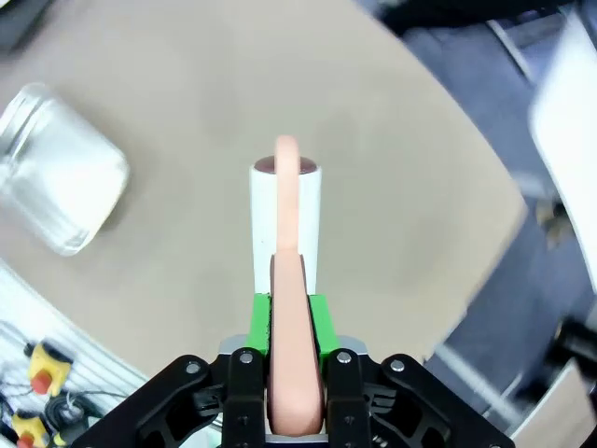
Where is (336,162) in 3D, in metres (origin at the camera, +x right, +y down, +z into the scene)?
(0.046, -0.083, 0.420)

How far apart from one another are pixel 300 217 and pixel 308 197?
0.039 feet

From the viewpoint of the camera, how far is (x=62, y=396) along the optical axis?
0.520 m

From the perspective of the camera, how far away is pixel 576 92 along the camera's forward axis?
0.537 metres

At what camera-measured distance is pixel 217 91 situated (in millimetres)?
371

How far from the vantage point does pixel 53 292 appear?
1.192 ft

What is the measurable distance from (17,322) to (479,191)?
2.880 feet

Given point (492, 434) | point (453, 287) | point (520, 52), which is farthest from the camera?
point (520, 52)

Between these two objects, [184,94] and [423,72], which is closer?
[184,94]

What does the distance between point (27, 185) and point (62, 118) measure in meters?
0.097

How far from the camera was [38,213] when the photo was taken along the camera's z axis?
342 millimetres

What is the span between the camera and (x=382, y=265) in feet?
1.514

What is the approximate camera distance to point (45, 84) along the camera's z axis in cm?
31.4

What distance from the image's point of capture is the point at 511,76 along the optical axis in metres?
1.424

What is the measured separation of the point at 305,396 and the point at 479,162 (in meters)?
0.492

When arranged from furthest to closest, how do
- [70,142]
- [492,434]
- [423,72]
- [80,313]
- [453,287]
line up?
[453,287] → [423,72] → [80,313] → [70,142] → [492,434]

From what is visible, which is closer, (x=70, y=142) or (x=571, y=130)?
(x=70, y=142)

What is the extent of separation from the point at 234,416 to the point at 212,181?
33.9cm

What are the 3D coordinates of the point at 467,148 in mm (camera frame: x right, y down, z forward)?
(255, -121, 461)

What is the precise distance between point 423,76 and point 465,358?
1.601m

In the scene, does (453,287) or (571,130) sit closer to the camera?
(453,287)

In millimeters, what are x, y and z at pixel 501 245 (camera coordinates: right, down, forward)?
(345, 28, 508)

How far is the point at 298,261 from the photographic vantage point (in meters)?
0.159
